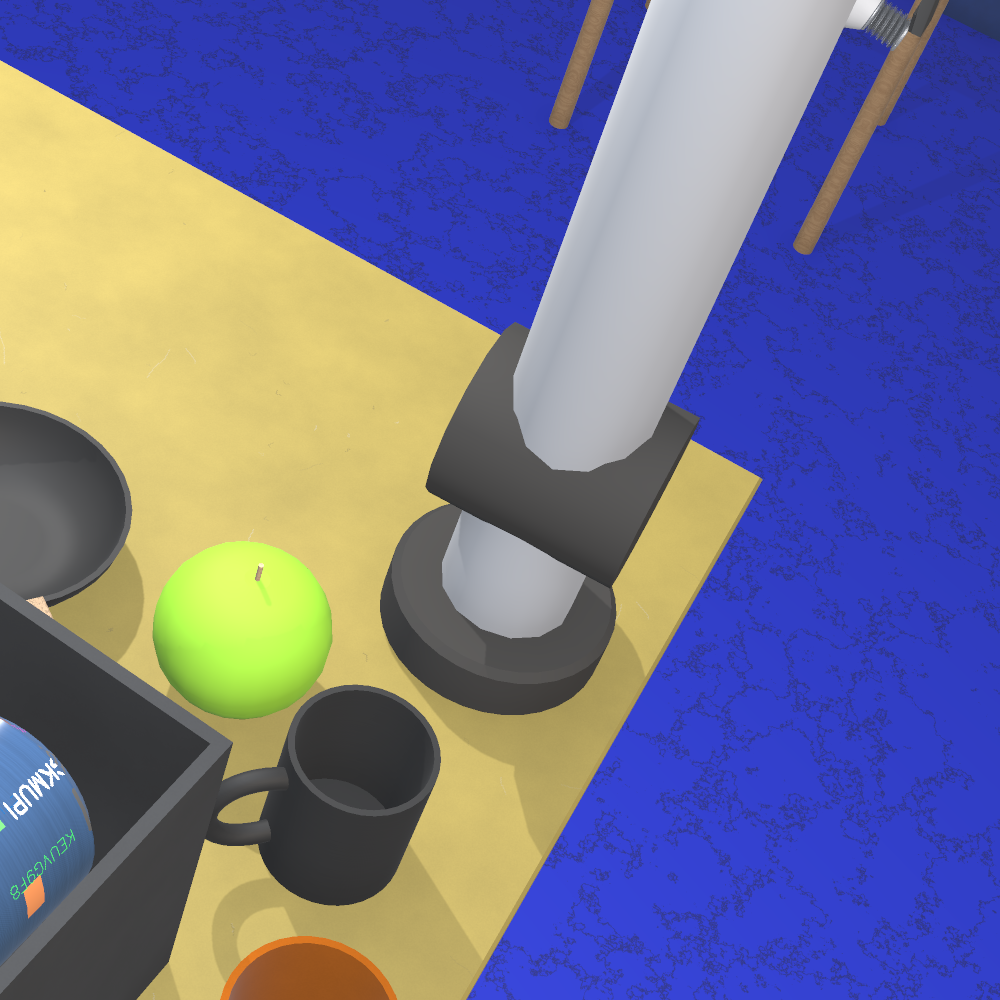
In this image, is the mug @ (355, 770) over 70 centimeters away from the camera? Yes
Depth order question: does the point at (817, 646) come after the point at (93, 525) going away from the camera? Yes
Camera distance of the point at (724, 309)? Use centimeters. ~247 centimeters
